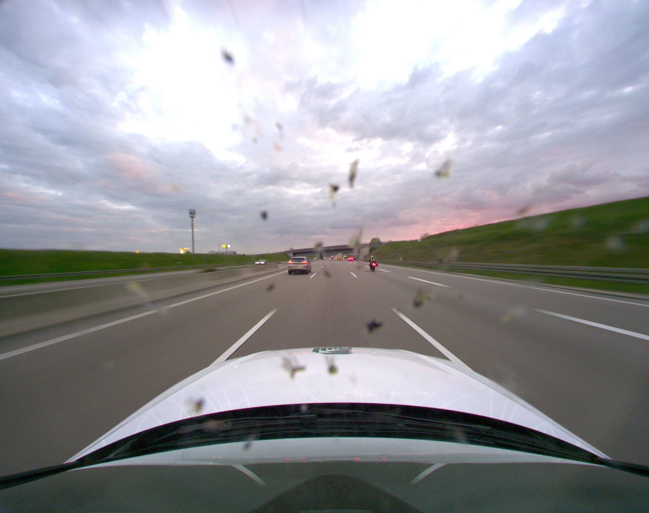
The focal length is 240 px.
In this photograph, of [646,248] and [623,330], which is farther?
[646,248]

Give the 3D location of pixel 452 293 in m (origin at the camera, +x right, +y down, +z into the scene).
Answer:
(5.41, 1.66, 10.65)

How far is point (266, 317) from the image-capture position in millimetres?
6433

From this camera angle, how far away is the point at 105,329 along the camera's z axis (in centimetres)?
563

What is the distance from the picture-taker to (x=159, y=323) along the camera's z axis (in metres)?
6.04

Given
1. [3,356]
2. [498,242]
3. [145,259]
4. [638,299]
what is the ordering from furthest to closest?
1. [145,259]
2. [498,242]
3. [638,299]
4. [3,356]

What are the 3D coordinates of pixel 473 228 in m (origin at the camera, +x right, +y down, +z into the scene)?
(31.49, -5.67, 52.83)

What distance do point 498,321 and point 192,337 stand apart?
682 centimetres

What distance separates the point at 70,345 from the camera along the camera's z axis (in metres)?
4.56

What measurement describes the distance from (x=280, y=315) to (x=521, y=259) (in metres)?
20.4

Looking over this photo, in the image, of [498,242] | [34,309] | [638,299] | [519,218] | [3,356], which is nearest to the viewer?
[3,356]

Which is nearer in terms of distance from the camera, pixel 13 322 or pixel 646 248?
pixel 13 322

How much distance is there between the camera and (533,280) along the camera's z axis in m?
13.9

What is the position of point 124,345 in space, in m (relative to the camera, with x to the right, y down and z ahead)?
(-3.79, 1.65, 4.50)

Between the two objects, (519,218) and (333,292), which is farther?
(519,218)

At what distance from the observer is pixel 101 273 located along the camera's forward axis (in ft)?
84.5

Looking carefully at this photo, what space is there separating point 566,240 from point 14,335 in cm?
2599

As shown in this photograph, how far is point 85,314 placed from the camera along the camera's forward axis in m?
6.38

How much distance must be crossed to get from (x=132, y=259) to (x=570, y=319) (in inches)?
1921

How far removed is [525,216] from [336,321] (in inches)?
1932

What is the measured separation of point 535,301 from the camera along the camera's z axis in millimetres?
8071

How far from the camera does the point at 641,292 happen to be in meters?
8.88

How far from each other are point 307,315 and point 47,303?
611 centimetres
